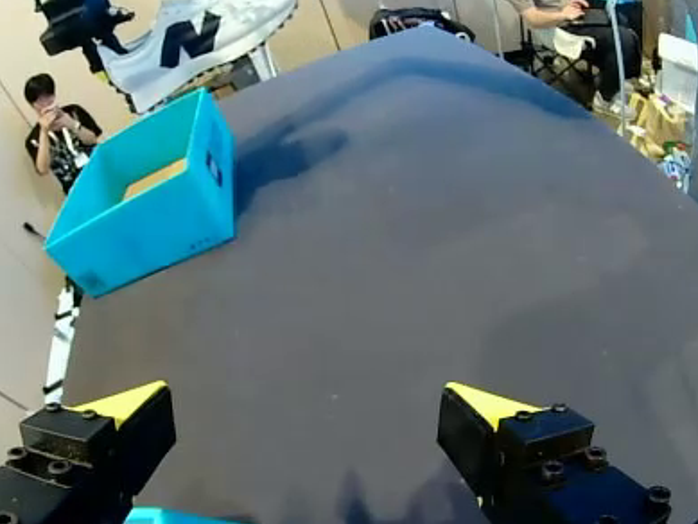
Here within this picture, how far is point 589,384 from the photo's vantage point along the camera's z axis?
29.3 centimetres

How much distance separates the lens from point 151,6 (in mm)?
1786

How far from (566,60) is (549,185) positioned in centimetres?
215.4

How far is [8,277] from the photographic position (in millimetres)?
1351

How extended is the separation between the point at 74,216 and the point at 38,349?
1.486 m

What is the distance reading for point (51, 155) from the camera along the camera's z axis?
1634 millimetres

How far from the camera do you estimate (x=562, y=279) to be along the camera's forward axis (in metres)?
0.371

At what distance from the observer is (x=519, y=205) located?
454 mm

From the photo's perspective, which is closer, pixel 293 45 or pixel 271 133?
pixel 271 133

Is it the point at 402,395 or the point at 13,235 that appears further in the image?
the point at 13,235

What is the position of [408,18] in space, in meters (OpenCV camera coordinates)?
(0.307, -1.130, 1.506)

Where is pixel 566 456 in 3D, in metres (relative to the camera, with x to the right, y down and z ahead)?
(0.050, 0.044, 0.067)

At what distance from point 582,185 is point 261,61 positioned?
193.4 cm

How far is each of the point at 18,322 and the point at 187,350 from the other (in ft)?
5.560

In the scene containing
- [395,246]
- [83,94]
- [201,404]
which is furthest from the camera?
[83,94]

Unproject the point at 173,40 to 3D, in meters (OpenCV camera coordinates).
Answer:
(-0.226, -0.293, 0.399)

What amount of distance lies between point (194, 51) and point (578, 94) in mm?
2232

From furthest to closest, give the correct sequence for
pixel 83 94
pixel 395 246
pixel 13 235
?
pixel 83 94
pixel 13 235
pixel 395 246

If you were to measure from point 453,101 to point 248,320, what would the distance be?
0.534 m

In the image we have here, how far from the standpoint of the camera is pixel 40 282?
1620 millimetres

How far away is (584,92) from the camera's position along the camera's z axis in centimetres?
180.7

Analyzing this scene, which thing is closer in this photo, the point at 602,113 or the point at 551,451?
the point at 551,451

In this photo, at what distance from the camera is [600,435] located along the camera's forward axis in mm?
259
